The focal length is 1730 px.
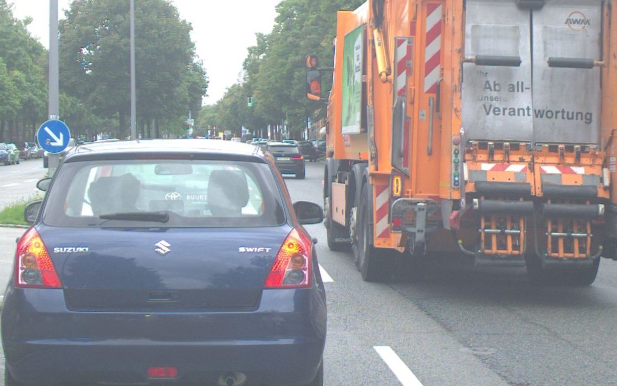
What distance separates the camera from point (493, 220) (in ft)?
51.9

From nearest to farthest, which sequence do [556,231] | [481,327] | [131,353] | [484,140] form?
[131,353]
[481,327]
[484,140]
[556,231]

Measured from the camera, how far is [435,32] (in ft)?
51.6

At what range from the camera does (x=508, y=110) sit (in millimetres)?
15593

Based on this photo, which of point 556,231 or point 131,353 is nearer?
point 131,353

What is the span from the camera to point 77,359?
857 centimetres

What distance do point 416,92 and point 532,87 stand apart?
1081 mm

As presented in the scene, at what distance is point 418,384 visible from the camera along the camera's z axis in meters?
10.9

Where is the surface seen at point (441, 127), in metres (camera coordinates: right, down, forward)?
(1.22, -0.60, 15.77)

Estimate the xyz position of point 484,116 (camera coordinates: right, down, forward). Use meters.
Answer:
(1.53, -0.66, 15.08)

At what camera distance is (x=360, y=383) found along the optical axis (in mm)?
10811

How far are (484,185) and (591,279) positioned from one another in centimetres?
347

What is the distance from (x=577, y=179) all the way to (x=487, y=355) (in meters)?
3.46

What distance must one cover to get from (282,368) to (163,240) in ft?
2.84

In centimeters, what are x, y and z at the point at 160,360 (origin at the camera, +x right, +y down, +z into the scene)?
(-73, 82, 853)

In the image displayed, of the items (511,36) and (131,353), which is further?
(511,36)

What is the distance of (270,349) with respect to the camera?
28.2 feet

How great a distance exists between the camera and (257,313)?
28.5 feet

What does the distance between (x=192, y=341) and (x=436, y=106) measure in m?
7.57

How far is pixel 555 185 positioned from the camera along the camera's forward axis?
1529 cm

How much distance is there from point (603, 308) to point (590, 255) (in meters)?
0.70

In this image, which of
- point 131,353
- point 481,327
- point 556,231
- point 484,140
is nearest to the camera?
point 131,353

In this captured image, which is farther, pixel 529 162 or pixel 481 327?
pixel 529 162
